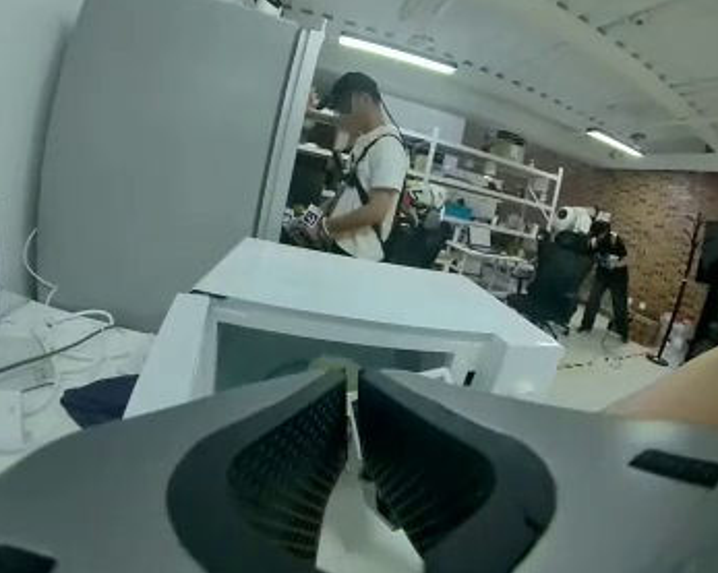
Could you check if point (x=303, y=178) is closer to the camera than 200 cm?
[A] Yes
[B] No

[B] No

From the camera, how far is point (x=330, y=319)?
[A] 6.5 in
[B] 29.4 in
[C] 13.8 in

[C] 13.8 in

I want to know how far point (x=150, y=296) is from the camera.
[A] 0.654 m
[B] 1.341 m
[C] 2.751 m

[A] 0.654 m

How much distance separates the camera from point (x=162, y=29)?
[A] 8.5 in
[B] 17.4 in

[B] 17.4 in

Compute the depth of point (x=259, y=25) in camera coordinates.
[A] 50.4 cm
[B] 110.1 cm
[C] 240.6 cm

[A] 50.4 cm

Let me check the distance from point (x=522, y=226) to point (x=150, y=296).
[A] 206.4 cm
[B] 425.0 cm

[B] 425.0 cm

